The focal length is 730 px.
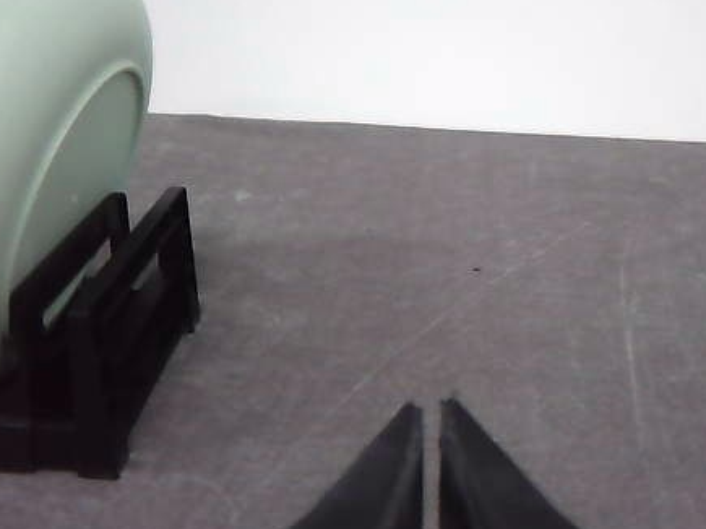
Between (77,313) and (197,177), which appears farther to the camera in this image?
(197,177)

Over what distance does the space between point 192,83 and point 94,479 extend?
0.490 metres

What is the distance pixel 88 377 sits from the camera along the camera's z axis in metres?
0.288

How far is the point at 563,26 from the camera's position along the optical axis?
66.8 cm

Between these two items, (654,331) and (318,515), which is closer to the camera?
(318,515)

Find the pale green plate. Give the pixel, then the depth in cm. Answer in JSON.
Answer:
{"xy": [18, 158], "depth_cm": 24.5}

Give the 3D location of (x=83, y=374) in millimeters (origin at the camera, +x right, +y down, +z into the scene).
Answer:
(-99, 41, 287)

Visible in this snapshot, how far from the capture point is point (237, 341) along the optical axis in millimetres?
394

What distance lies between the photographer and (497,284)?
0.450 metres

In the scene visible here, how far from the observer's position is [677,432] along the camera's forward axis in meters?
0.330

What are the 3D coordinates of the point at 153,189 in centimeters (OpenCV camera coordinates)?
(-14.8, -5.7, 56.7)

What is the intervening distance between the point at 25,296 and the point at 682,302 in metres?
0.354

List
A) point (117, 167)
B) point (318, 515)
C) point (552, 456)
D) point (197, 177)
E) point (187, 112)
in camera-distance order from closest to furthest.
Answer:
point (318, 515) → point (552, 456) → point (117, 167) → point (197, 177) → point (187, 112)

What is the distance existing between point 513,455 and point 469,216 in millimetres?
250

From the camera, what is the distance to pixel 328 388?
35.9 centimetres

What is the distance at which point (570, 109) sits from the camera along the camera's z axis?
2.308ft

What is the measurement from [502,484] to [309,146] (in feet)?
1.917

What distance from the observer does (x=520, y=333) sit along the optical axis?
40.3 cm
